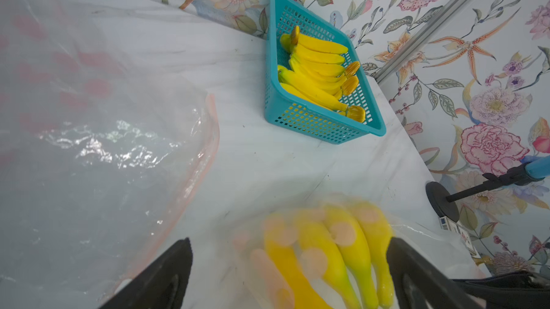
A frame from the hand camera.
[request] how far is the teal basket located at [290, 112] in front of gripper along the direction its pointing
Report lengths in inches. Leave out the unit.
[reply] 10.7
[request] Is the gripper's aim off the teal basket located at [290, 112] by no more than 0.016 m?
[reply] No.
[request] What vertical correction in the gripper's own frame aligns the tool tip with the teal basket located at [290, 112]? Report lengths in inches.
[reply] down 1.6
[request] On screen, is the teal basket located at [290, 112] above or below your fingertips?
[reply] Above.
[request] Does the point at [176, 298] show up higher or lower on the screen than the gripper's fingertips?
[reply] Lower.
